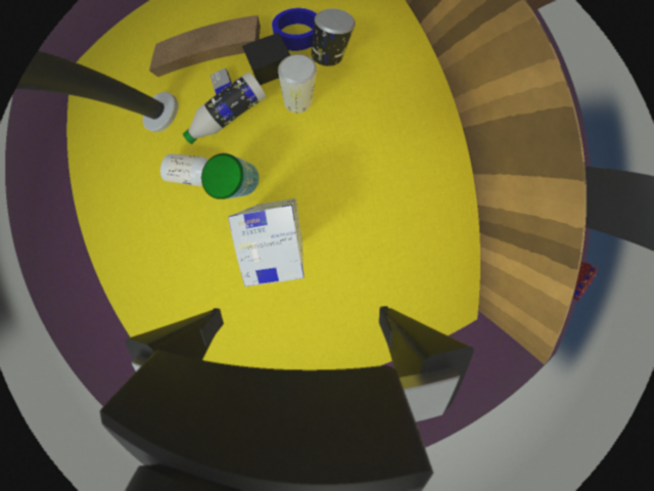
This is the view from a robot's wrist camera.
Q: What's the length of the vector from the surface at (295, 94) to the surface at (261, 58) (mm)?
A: 113mm
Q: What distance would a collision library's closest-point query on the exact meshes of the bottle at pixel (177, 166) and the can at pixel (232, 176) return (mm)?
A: 8mm
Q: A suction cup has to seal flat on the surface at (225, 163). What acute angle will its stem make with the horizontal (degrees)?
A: 90°
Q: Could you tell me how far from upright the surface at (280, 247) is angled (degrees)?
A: 90°
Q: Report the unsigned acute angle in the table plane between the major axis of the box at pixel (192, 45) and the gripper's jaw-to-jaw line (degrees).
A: 0°
